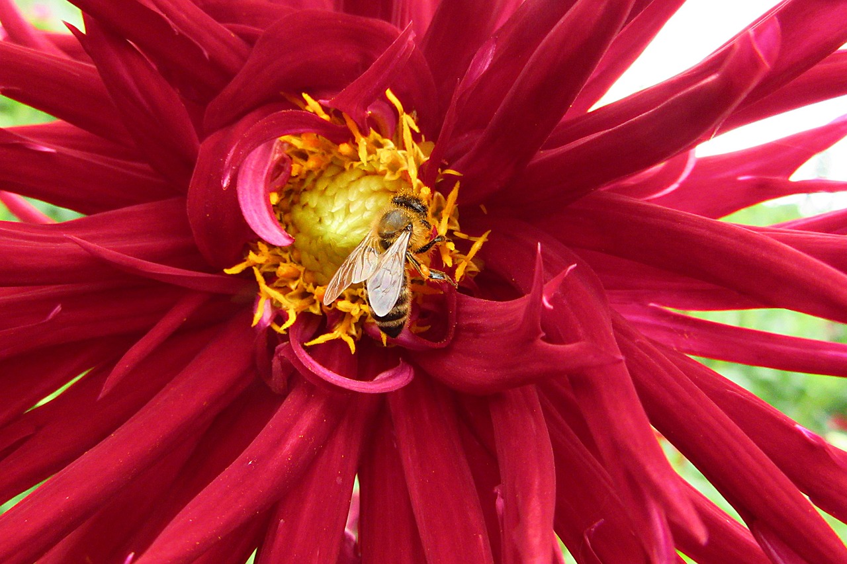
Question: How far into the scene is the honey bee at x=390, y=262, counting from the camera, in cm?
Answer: 11.3 cm

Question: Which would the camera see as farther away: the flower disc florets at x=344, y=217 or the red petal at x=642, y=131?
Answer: the flower disc florets

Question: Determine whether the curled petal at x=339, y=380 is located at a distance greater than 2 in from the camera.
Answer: yes

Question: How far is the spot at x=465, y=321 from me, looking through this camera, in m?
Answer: 0.105 m

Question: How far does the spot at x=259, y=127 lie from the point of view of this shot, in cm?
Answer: 10.8 cm

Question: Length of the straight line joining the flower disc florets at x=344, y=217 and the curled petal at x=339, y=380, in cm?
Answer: 2.1 cm

